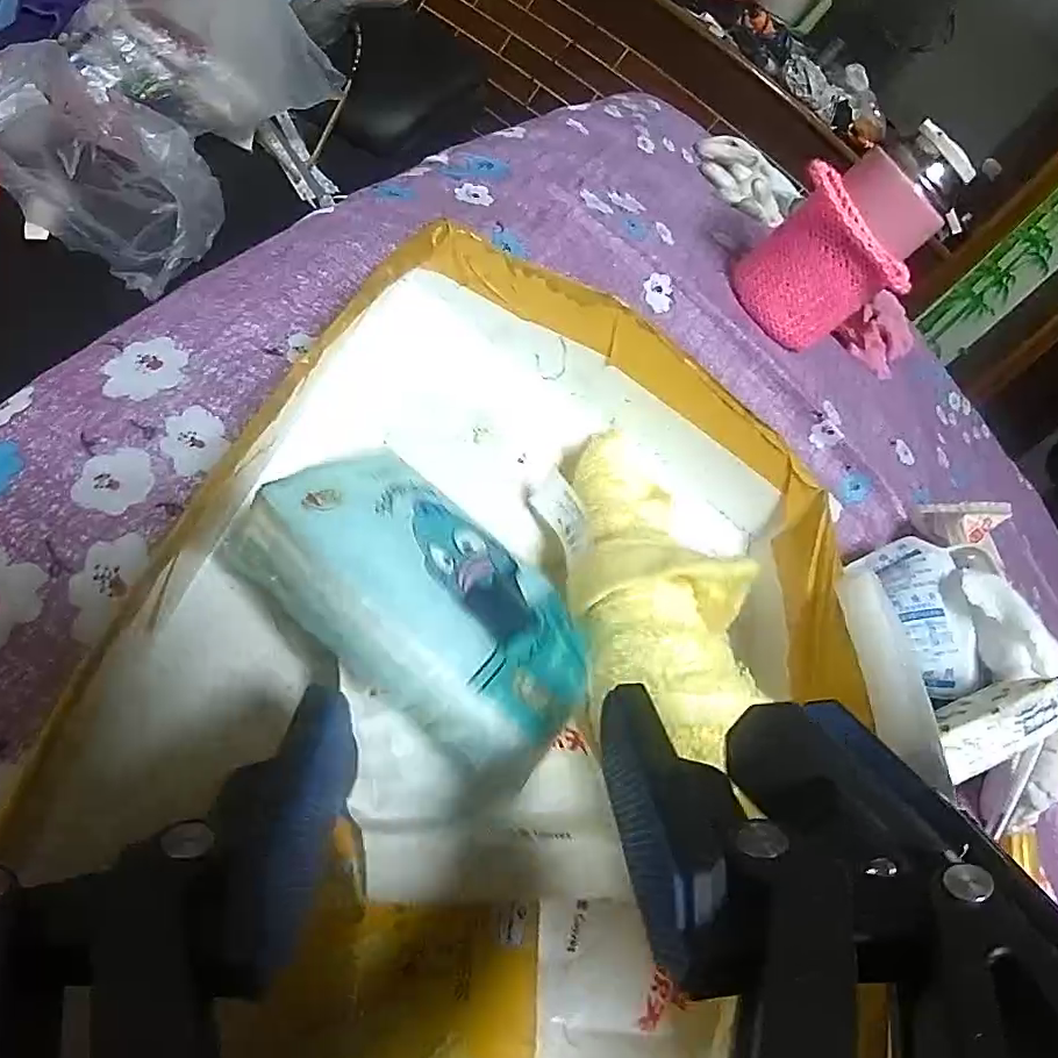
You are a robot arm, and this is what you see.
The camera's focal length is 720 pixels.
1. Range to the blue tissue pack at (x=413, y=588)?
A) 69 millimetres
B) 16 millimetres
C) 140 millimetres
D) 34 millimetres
C
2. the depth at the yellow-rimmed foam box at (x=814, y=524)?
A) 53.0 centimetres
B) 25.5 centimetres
B
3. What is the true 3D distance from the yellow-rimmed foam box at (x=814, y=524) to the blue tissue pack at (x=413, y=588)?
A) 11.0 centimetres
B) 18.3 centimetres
B
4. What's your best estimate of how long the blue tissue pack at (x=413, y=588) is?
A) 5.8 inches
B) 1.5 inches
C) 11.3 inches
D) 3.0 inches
D
